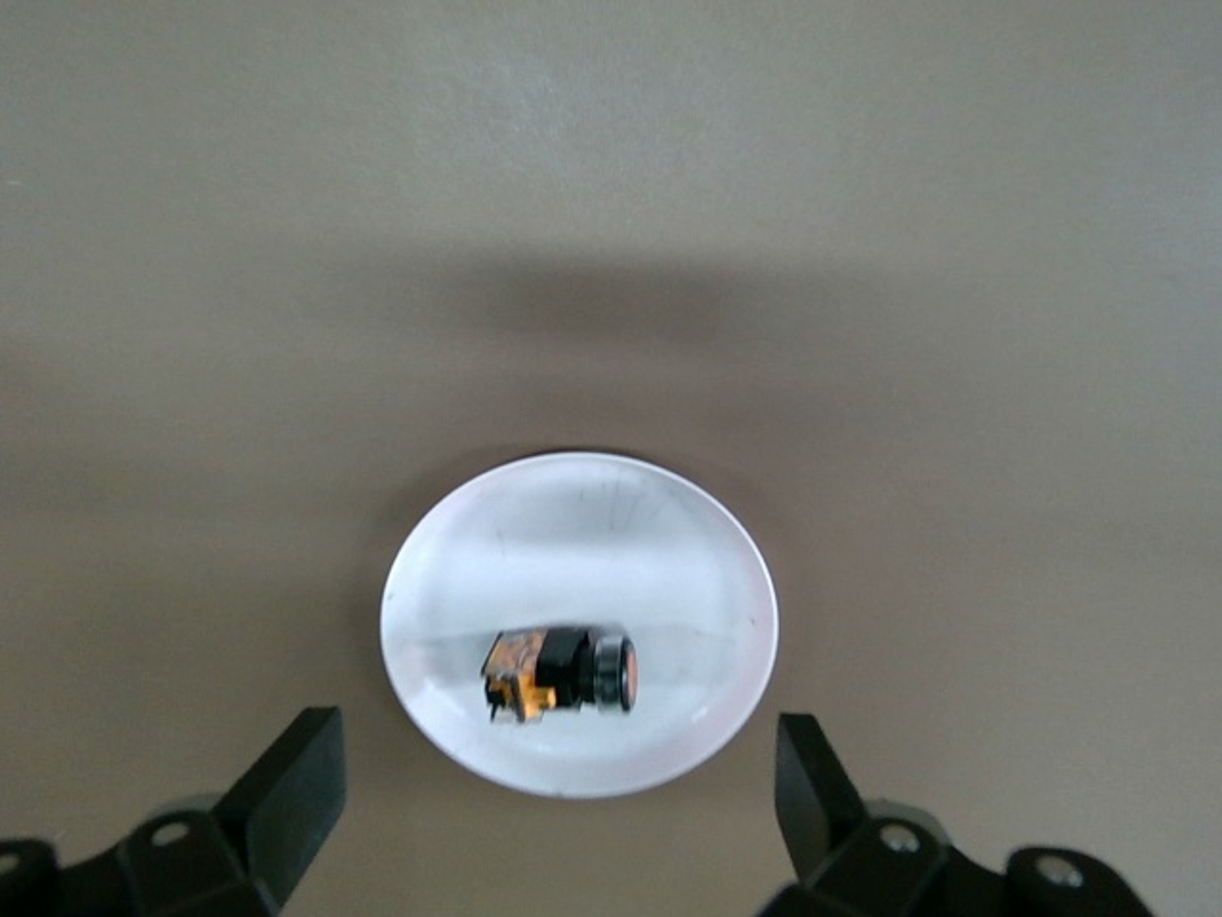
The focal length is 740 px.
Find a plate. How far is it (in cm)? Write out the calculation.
Pixel: (600, 539)
Edge pixels: (382, 625), (776, 625)
Apparent span = 776 - 382 = 394 px
True span ≈ 18.4 cm
Depth = focal length · true span / apparent span = 740 · 18.4 / 394 = 34.6 cm
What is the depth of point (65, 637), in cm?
36.0
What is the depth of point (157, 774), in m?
0.388
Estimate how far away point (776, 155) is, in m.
0.295
